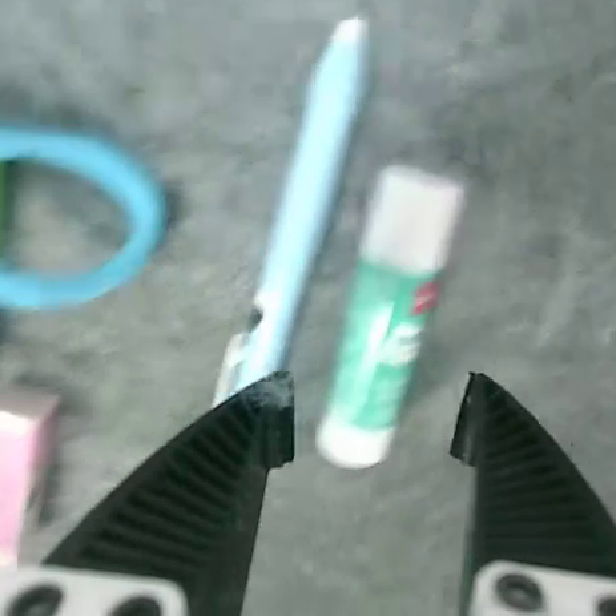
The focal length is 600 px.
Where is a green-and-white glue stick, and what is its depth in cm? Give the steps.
Location: (389, 318)
Edges: (346, 310), (423, 330)
Span in pixels = √((423 − 346)² + (330 − 310)²) = 80 px
Real span ≈ 2.1 cm
Depth = focal length × real span / span in pixels = 600 × 2.1 / 80 = 15.8 cm
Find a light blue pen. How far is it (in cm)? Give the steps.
Location: (304, 198)
Edges: (279, 199), (332, 213)
Span in pixels = √((332 − 279)² + (213 − 199)²) = 55 px
Real span ≈ 1.4 cm
Depth = focal length × real span / span in pixels = 600 × 1.4 / 55 = 15.3 cm
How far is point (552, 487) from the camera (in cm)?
9.5
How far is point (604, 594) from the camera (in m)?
0.072
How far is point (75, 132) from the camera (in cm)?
15.2
